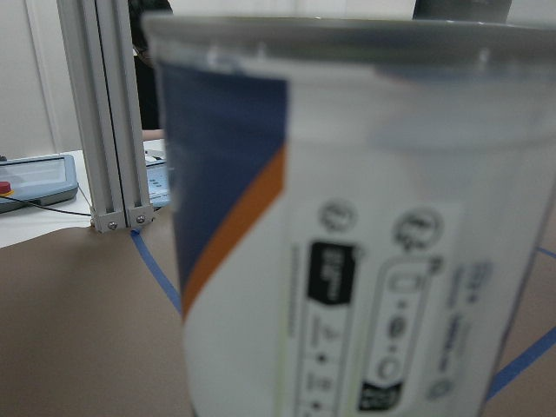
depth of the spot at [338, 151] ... 0.134 meters
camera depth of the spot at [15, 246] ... 0.449 meters
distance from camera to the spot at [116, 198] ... 0.468 meters
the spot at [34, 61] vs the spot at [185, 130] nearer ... The spot at [185, 130]
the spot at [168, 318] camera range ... 0.352 meters
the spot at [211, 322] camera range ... 0.165 meters
